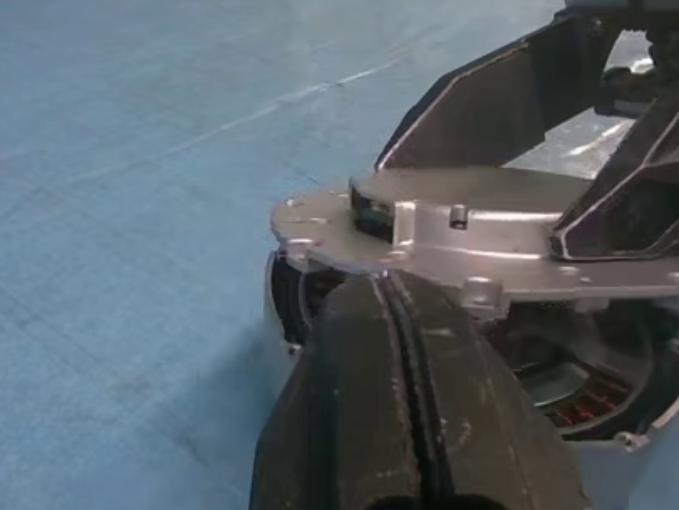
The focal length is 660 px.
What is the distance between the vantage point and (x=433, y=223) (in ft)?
0.376

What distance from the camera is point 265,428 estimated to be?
73mm

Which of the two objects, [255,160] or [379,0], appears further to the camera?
[379,0]

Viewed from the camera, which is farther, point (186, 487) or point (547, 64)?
point (547, 64)

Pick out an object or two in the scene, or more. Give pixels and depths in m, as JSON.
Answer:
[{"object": "motor housing", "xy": [617, 405], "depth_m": 0.120}]

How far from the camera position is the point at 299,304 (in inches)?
5.08

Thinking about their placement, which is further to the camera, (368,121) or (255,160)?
(368,121)

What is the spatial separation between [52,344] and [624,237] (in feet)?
0.422

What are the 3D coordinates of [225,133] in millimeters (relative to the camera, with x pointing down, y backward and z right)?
(-47, -254, -44)

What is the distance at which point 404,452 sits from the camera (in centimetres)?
6.3

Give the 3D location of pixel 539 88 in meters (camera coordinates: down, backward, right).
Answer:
(-0.043, -0.171, 0.051)

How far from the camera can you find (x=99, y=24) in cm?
33.4

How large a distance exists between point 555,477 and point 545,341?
0.064 metres

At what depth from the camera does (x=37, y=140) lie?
23.4 centimetres

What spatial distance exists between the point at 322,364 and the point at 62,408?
0.095 metres

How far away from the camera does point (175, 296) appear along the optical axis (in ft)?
0.584

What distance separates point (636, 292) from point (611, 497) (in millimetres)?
49

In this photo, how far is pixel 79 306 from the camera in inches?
6.70
